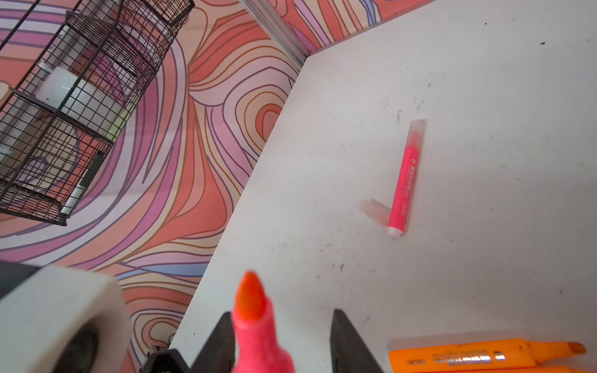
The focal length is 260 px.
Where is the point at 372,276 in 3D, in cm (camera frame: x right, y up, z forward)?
(7.6, -8.9, 28.3)

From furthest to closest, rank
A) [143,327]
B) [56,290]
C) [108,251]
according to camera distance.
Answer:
[143,327] → [108,251] → [56,290]

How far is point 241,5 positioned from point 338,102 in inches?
13.51

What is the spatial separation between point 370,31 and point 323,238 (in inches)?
15.36

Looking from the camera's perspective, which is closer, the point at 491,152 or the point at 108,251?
the point at 491,152

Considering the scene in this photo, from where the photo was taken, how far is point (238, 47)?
58.2 cm

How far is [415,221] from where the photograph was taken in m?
0.28

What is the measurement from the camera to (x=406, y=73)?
38.4 centimetres

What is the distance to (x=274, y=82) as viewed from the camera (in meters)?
0.65

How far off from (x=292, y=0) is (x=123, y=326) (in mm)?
651

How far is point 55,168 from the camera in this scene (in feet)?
1.27

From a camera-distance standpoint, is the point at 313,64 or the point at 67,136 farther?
the point at 313,64

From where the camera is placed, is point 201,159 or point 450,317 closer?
point 450,317

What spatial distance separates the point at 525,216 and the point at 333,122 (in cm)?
28.5

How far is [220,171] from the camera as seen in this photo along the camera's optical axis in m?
0.58

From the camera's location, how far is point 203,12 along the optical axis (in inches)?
20.68

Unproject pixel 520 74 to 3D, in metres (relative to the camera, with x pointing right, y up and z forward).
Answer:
(0.222, 0.107, 0.276)

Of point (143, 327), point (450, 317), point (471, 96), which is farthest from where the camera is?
point (143, 327)

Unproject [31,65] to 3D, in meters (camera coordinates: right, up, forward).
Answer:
(-0.415, 0.177, 0.359)

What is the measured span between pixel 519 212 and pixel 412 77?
0.728 ft

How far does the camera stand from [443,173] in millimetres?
282

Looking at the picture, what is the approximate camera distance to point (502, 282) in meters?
0.21

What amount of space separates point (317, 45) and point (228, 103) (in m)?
0.27
